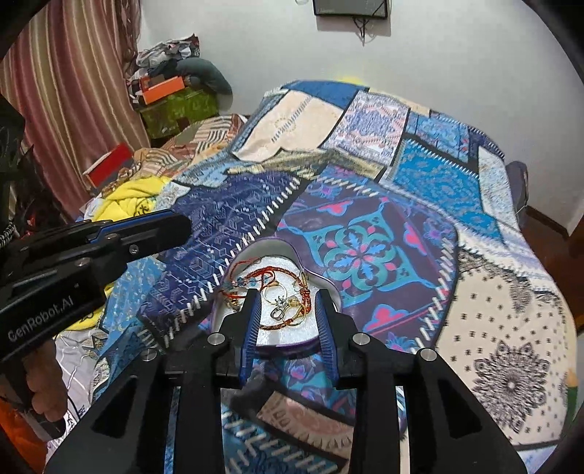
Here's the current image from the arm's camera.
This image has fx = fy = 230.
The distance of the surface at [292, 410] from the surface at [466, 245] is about 25.3 centimetres.
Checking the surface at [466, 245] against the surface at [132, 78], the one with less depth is the surface at [466, 245].
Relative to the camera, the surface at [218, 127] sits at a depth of 90.6 centimetres.
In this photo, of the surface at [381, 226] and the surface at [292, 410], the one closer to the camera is the surface at [292, 410].
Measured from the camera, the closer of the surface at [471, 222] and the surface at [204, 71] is the surface at [471, 222].
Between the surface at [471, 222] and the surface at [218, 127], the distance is 100.4 centimetres.
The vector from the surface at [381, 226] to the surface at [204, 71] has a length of 158.5 centimetres.
